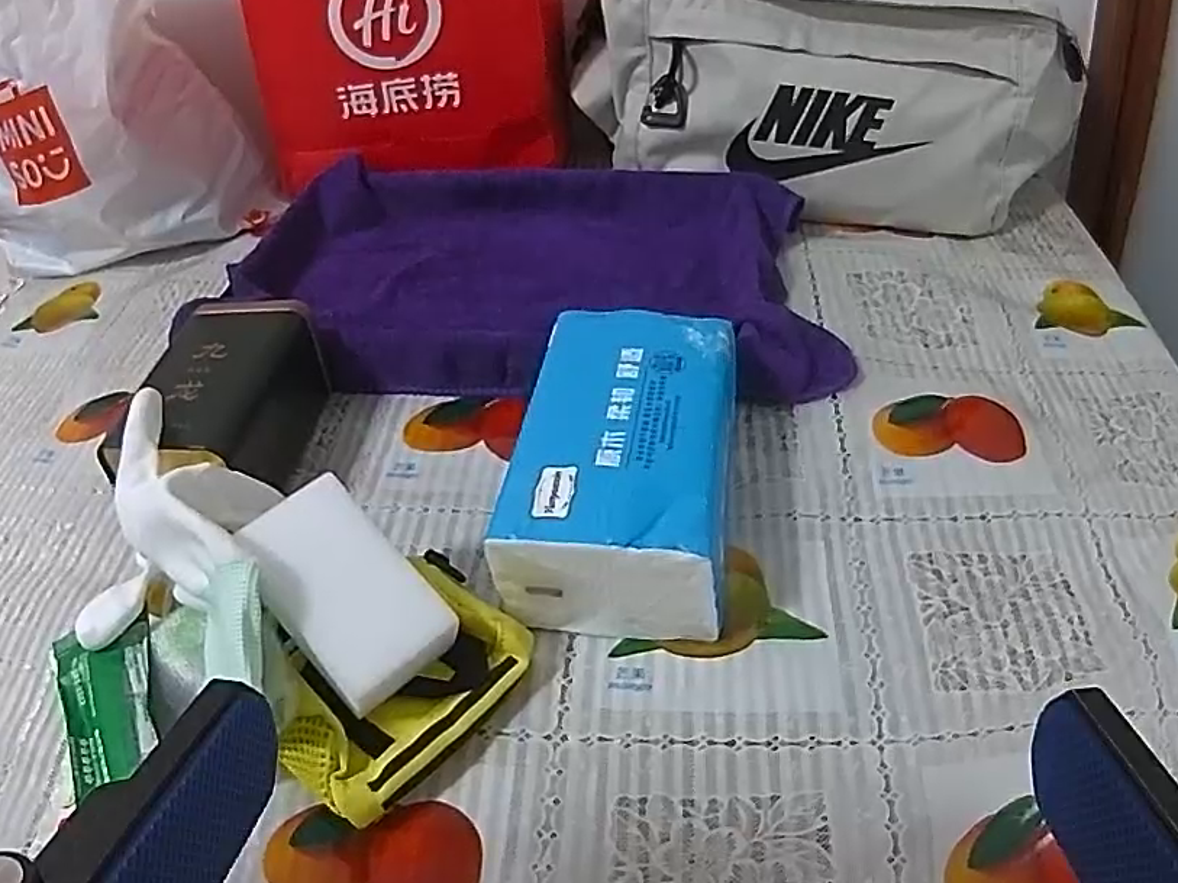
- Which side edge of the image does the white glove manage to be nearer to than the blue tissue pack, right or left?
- Left
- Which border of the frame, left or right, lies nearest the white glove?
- Left
